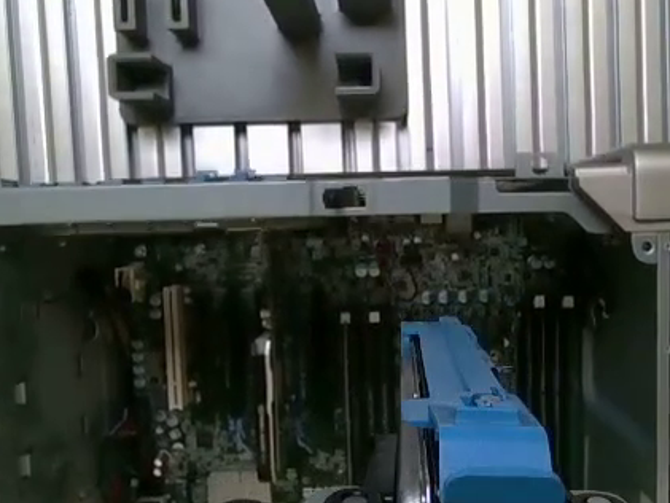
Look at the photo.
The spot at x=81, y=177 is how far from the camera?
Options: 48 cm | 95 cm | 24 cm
48 cm

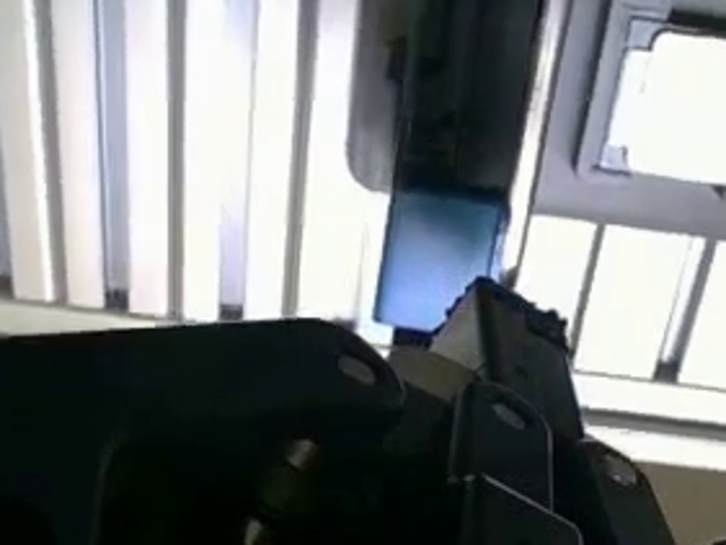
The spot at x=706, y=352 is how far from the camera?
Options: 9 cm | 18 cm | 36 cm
36 cm

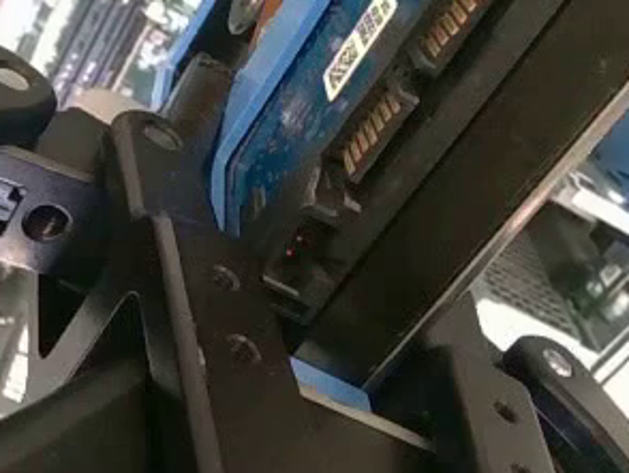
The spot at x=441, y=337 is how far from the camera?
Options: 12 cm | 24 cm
12 cm

